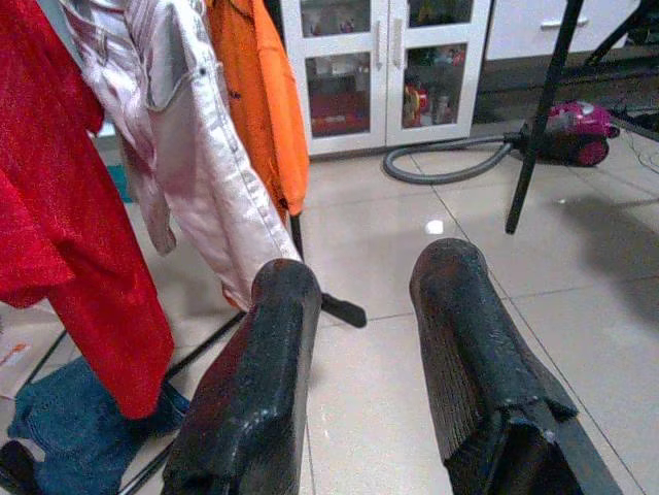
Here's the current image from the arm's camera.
Seen from the camera, of the spot at (466,282) and the spot at (268,235) the further one is the spot at (268,235).
In this image, the depth of the spot at (262,72) is roughly 499 mm.
Relative to the spot at (234,224), the spot at (61,432) is further back by 257 mm.
The spot at (587,335) sits 939 mm from the camera.
